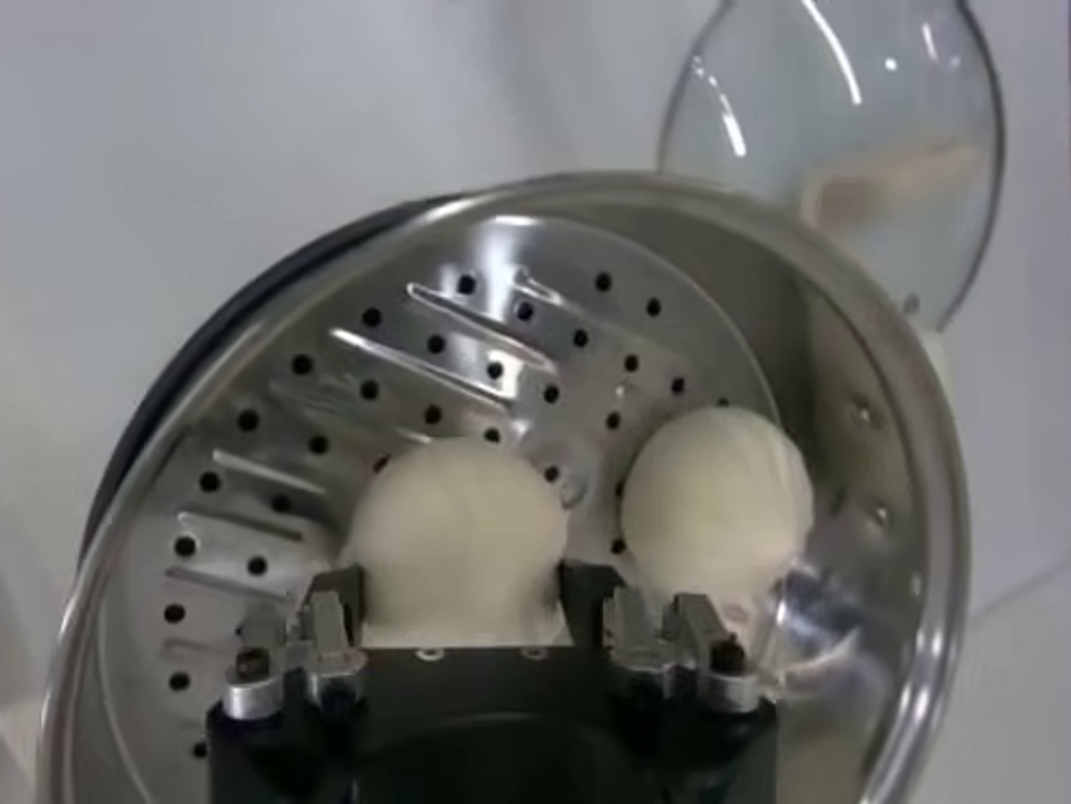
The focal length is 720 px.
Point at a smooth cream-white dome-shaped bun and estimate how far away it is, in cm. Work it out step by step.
Location: (720, 499)
Edge pixels: (621, 505), (811, 505)
Size in pixels = 811 − 621 = 190 px
Actual size ≈ 6.8 cm
Depth = focal length × actual size ÷ size in pixels = 720 × 6.8 ÷ 190 = 25.8 cm
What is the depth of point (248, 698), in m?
0.140
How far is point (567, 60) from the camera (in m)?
0.404
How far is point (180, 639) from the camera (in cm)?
23.9
